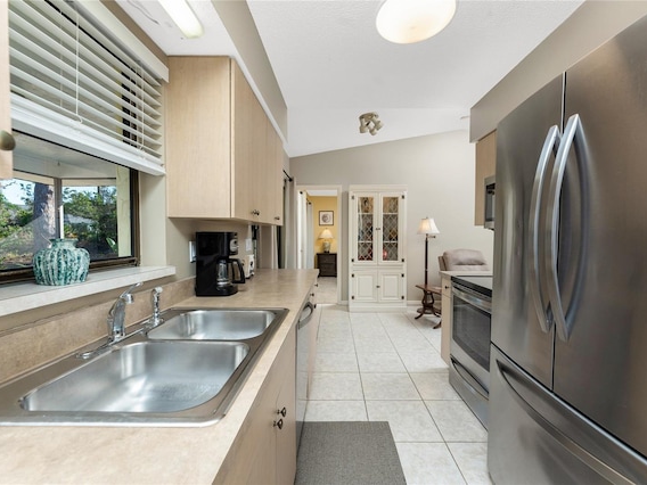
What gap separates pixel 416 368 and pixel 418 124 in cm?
318

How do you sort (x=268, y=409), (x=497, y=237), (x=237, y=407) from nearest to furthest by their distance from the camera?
(x=237, y=407) < (x=268, y=409) < (x=497, y=237)

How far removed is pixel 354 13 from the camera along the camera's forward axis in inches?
57.4

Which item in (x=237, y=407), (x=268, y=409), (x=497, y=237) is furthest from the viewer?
(x=497, y=237)

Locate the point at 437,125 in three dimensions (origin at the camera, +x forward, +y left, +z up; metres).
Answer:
(4.03, -1.72, 1.74)

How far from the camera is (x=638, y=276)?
0.64 metres

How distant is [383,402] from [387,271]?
8.46 feet

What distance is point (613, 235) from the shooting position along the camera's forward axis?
69cm

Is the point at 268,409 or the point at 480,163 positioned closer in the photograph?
the point at 268,409

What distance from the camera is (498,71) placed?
6.31ft

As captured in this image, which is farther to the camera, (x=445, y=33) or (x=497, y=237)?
(x=445, y=33)

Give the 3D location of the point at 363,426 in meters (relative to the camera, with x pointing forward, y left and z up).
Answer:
(1.78, -0.27, -1.19)

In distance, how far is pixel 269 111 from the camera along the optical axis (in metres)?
2.01

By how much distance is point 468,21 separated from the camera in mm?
1479

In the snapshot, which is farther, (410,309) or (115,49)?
(410,309)

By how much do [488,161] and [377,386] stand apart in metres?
2.08

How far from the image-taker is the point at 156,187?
54.8 inches

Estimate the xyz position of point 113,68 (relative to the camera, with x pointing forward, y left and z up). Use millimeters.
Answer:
(1091, 797, 663)

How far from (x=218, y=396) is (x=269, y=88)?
1966mm

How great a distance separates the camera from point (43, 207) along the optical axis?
970 mm

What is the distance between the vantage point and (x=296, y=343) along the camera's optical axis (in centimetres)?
135

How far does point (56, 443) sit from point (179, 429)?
7.8 inches

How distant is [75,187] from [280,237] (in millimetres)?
3541
